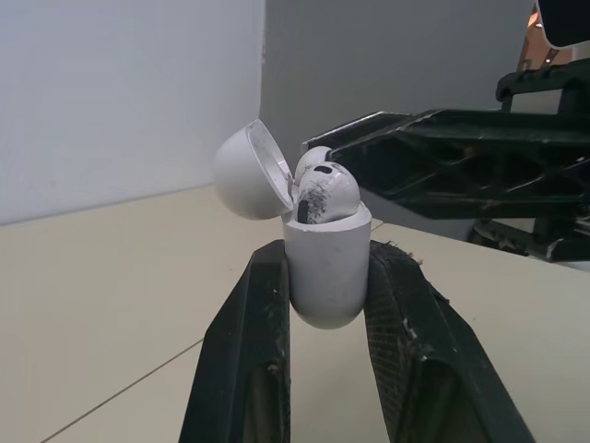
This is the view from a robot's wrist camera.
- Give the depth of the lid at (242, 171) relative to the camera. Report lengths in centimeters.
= 7.7
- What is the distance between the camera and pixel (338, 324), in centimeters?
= 8.5
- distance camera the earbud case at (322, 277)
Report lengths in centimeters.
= 7.7
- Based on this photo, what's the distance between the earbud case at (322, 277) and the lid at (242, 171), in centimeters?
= 2.8
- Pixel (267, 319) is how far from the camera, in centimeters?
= 6.4
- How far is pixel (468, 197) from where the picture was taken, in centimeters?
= 9.3
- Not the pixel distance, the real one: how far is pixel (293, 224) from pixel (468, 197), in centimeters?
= 4.8
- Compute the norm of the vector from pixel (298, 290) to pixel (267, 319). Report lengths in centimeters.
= 1.9
